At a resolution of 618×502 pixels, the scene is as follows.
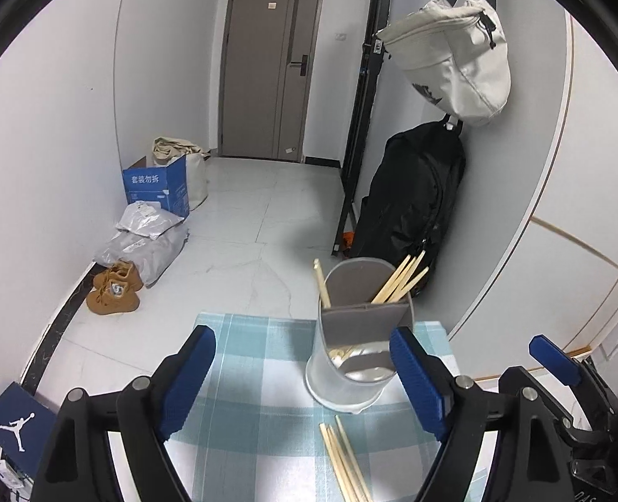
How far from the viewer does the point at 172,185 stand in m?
1.14

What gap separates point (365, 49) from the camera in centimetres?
153.8

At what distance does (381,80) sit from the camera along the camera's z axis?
3.619ft

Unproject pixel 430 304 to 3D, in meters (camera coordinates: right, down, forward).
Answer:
(0.293, 0.124, 0.559)

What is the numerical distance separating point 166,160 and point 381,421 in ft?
5.03

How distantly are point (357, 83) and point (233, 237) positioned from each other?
1.81m

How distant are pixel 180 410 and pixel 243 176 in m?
2.10

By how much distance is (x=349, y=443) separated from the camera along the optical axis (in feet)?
0.83

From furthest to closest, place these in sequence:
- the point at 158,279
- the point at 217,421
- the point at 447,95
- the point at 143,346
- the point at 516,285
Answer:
the point at 158,279 → the point at 143,346 → the point at 516,285 → the point at 447,95 → the point at 217,421

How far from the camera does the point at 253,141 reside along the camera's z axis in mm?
2341

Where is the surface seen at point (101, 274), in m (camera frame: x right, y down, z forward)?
(-0.873, 0.088, 0.821)

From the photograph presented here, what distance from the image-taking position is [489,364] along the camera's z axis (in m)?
0.57

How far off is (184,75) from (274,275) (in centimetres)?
162.6

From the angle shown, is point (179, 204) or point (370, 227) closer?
point (370, 227)

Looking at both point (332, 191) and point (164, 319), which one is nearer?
point (164, 319)

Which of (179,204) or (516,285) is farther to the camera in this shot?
(179,204)

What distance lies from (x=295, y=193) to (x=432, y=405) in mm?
1845

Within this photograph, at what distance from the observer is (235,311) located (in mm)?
918

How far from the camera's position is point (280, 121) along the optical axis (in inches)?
87.48

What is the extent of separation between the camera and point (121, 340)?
0.70 m

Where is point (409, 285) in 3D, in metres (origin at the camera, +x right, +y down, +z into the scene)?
(0.112, 0.038, 0.270)

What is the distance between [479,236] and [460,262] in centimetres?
7.6

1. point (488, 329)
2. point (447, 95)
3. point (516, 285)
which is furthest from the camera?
point (488, 329)
